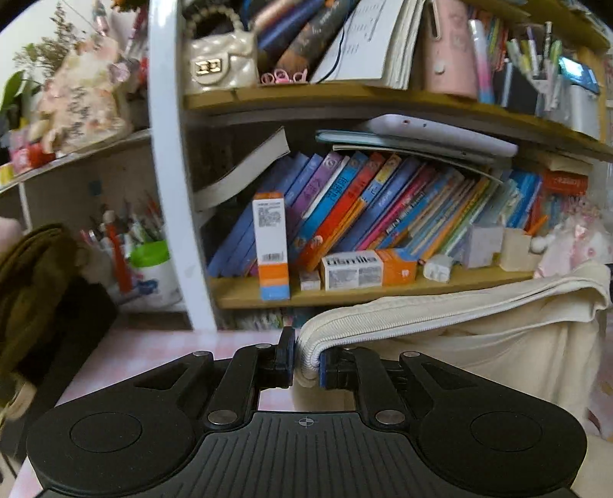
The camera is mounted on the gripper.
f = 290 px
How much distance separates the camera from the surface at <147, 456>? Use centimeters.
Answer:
4.1 cm
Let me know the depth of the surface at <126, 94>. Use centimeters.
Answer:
29.6 cm
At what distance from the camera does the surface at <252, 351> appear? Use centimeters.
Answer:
9.6 cm
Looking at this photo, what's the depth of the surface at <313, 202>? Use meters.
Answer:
0.428 m
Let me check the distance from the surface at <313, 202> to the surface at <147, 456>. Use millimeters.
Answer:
411 mm
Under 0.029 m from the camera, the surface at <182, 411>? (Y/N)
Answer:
N
